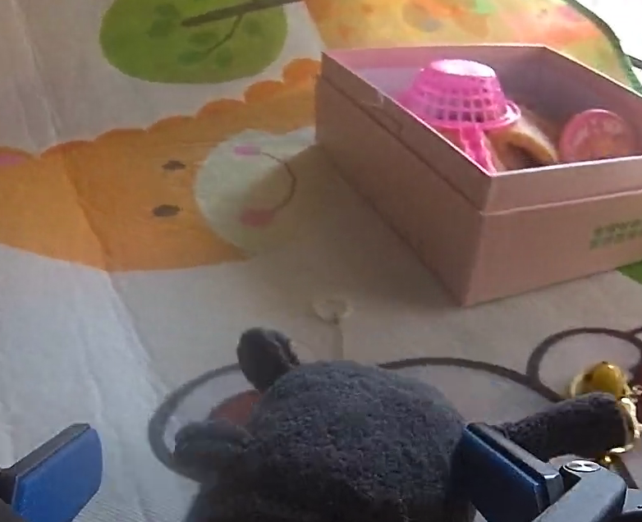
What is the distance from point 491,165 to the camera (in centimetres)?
34.1

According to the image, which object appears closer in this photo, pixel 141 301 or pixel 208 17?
pixel 141 301

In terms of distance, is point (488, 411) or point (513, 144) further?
point (513, 144)

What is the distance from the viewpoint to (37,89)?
454 millimetres

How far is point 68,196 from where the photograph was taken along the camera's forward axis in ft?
1.186

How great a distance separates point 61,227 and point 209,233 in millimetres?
86

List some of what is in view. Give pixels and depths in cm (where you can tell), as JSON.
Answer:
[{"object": "black plush toy", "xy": [322, 465]}, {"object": "pink box", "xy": [560, 227], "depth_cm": 27.9}, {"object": "green tree", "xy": [190, 16], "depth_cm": 49.2}]

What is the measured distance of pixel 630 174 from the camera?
28.1 cm

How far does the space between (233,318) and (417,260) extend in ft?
0.336

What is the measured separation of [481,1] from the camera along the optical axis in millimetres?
574

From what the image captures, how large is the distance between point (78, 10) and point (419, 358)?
0.408m

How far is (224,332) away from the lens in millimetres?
266

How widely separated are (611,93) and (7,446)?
419 mm

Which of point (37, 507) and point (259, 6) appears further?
point (259, 6)

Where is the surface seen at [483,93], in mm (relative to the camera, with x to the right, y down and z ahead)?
(103, -105, 368)

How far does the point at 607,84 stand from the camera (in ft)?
1.292

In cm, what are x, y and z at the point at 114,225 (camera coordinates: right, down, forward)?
(-11.7, -2.1, 33.6)

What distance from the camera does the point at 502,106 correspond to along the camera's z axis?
0.377 m
